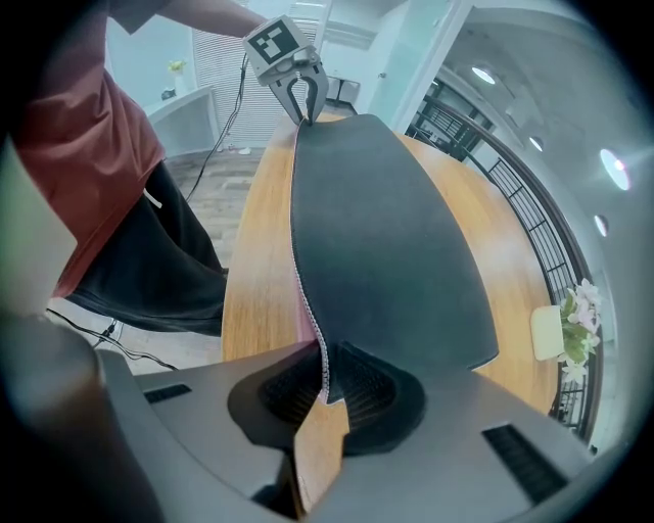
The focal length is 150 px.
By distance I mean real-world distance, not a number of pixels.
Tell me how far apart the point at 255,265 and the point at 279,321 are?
55 millimetres

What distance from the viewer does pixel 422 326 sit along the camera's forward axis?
133mm

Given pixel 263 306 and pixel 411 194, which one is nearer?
pixel 263 306

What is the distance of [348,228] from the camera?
5.97 inches

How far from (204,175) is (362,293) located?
1.88 m

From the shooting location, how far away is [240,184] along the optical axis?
3.942ft

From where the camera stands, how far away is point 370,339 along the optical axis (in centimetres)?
12.3

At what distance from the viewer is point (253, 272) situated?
130mm

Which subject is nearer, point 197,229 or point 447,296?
point 447,296

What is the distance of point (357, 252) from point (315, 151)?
0.16m

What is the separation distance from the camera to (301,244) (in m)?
0.14

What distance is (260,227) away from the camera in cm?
14.9

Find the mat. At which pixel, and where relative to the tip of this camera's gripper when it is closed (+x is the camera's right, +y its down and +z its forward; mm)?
(378, 236), offset (57, -81, 48)

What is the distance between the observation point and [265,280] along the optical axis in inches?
5.10

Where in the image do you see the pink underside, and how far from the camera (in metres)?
[305,318], 0.121 metres

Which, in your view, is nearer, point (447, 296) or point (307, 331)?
point (307, 331)

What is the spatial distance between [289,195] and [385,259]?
0.434ft

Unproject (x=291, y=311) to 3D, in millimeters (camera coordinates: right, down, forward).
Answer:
(-33, 40, 124)

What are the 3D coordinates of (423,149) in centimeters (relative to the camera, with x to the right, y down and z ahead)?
(28.7, -35.2, 37.1)
